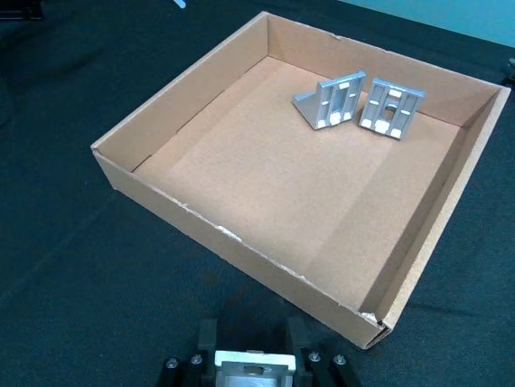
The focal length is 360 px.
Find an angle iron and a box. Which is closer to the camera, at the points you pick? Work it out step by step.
Angle iron: pixel (253, 377), depth ≈ 15.8 cm
Box: pixel (208, 231), depth ≈ 20.4 cm
Depths: 15.8 < 20.4
Closer: angle iron
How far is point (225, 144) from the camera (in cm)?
27.7
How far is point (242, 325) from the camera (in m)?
0.202
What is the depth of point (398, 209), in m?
0.236
